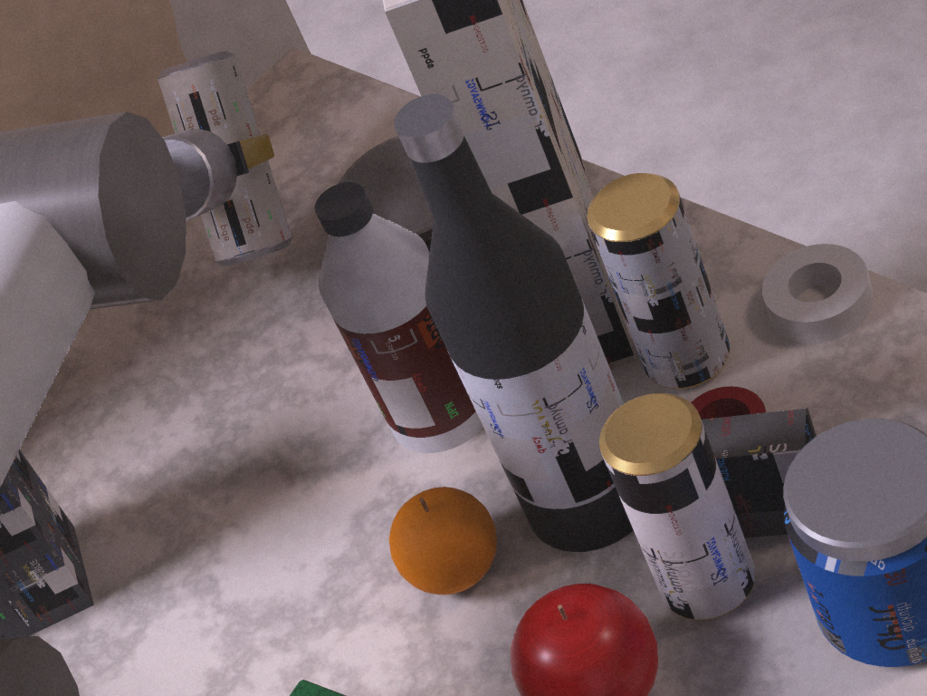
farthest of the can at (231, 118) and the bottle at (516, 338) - the can
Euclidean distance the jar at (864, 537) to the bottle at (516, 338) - 20 cm
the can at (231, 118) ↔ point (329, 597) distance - 34 cm
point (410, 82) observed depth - 259 cm
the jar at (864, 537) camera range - 105 cm
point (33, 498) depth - 130 cm
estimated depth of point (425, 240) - 144 cm
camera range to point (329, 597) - 127 cm
